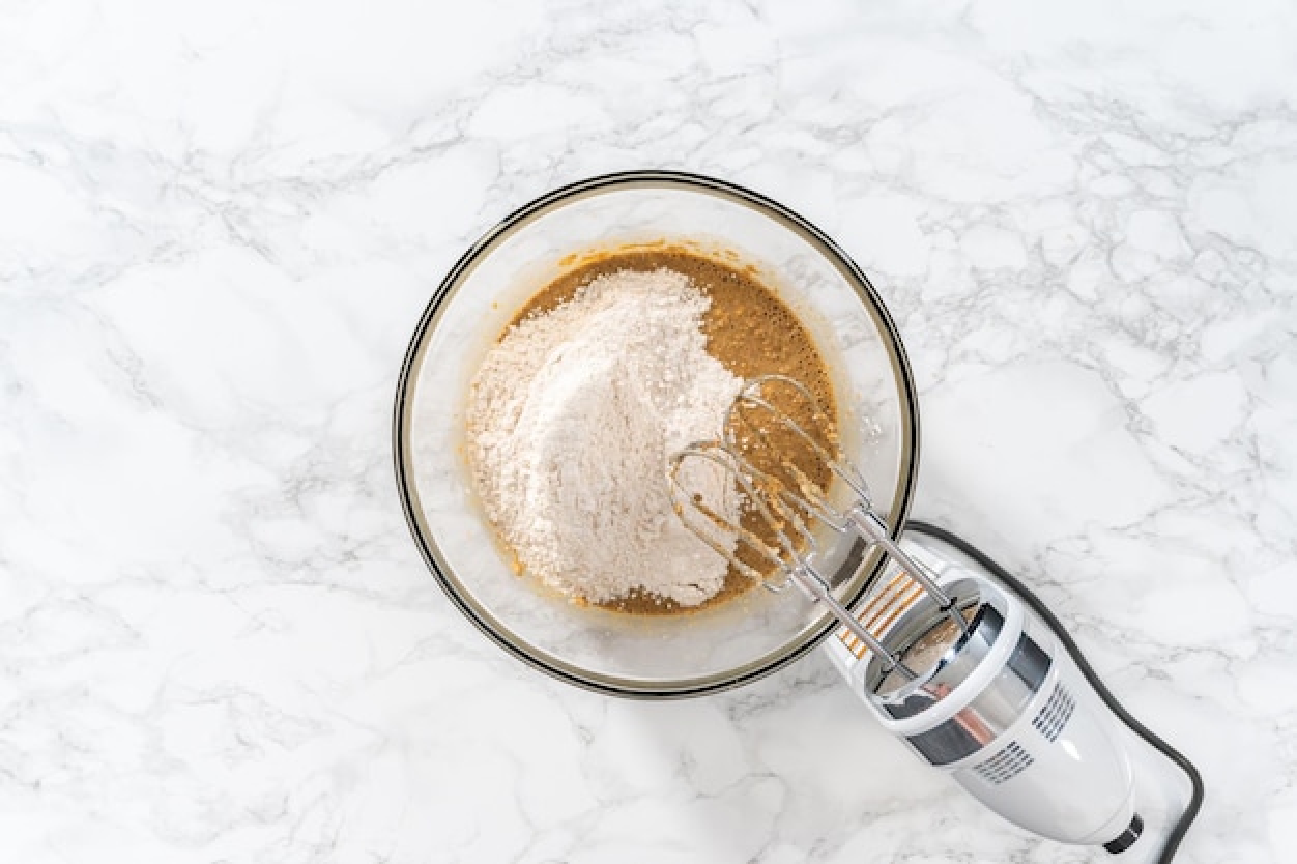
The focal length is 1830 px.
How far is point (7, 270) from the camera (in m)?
0.946
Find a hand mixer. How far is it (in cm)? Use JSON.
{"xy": [927, 628], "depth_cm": 87.3}
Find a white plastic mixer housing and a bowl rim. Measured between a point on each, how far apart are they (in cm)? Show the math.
White plastic mixer housing: pixel (993, 707), depth ≈ 82.8 cm
Bowl rim: pixel (409, 475), depth ≈ 87.4 cm
Gap in the image plane ≈ 28.9 cm
Depth gap = 87.4 − 82.8 = 4.6 cm
Straight-line distance = √(gap in the image plane² + depth gap²) = √(28.9² + 4.6²) = 29.3 cm
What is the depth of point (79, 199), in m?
0.944
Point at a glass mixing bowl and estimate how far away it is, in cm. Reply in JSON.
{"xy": [485, 318], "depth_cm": 89.0}
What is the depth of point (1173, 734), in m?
0.950
